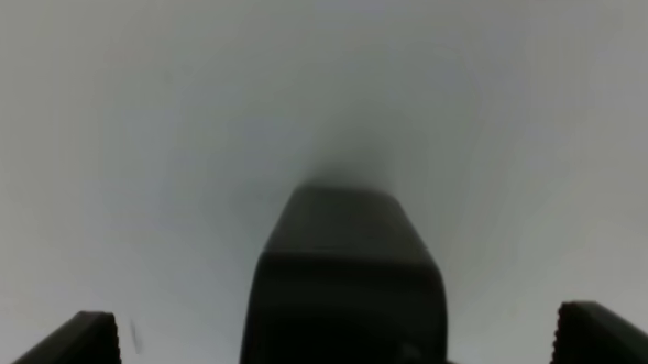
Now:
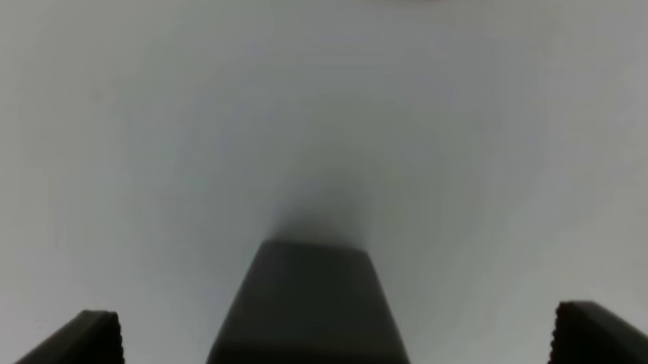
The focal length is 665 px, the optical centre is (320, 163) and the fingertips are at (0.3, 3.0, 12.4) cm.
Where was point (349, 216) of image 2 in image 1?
[377, 166]
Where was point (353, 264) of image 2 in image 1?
[382, 204]
